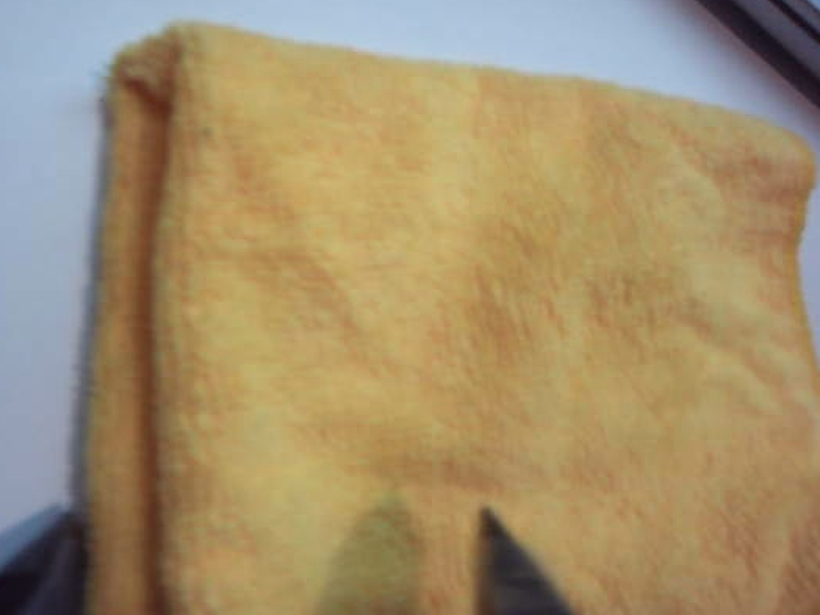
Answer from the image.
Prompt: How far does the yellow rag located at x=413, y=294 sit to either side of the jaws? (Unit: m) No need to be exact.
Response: right by 0.02 m

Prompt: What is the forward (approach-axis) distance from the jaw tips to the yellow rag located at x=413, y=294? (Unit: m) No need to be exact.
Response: about 0.04 m

